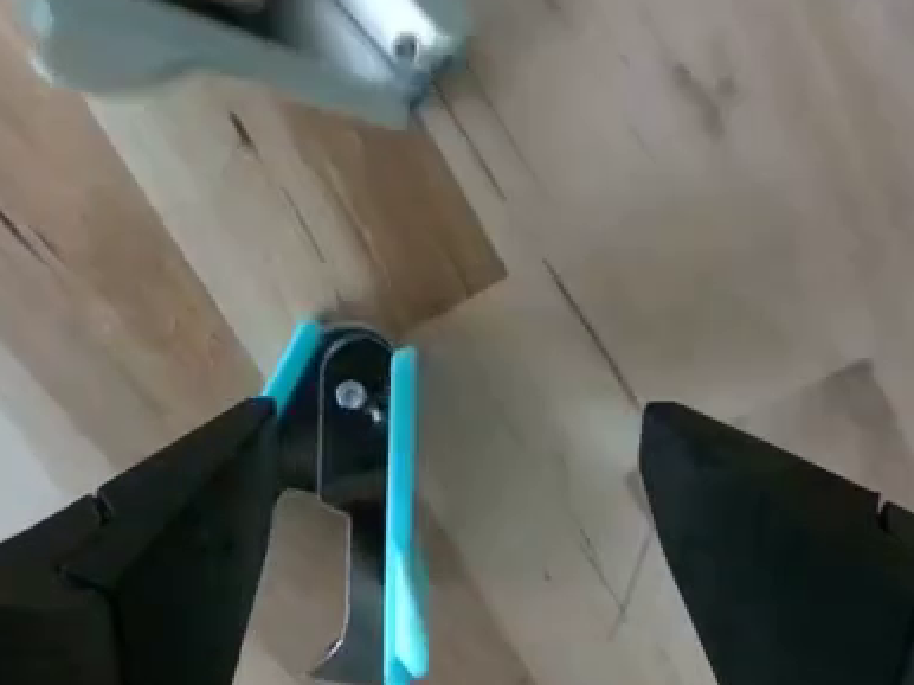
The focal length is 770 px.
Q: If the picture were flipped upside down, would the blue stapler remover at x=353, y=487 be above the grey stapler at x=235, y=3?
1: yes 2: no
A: 1
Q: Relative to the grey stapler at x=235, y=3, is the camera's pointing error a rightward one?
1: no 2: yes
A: 2
